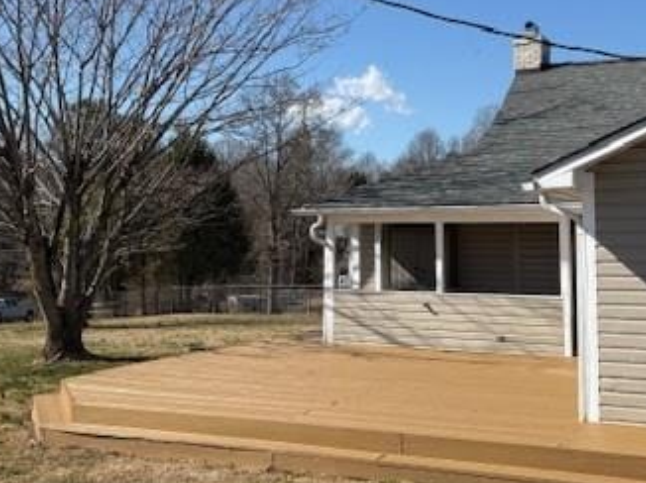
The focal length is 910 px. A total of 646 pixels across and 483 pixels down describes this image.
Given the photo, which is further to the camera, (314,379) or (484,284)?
(484,284)

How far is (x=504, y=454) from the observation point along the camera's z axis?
633cm

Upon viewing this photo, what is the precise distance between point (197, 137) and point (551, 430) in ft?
27.0

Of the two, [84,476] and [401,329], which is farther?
[401,329]

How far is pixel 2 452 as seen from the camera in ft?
24.2

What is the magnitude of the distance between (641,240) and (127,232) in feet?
31.1

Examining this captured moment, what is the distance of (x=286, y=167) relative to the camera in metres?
40.1

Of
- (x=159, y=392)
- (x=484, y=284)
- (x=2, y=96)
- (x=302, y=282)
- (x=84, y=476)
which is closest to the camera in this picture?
(x=84, y=476)

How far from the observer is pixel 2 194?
1228 centimetres

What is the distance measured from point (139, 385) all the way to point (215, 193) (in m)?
11.9

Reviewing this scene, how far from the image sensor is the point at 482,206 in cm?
1207

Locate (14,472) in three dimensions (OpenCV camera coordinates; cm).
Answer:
(-226, 168, 672)

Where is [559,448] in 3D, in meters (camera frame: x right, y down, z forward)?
(1.57, 1.37, 6.24)

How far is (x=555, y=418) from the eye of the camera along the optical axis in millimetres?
7274

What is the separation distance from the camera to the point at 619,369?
710 centimetres

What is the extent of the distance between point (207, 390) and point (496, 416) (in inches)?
104

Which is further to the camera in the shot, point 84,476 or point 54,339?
point 54,339

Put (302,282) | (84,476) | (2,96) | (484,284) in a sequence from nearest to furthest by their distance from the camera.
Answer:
(84,476) → (2,96) → (484,284) → (302,282)

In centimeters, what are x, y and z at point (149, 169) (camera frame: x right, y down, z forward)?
(-272, -114, 1412)

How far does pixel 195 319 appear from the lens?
23375 mm

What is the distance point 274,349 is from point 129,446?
5089 millimetres

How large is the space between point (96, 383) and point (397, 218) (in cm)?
559

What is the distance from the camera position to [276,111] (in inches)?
546
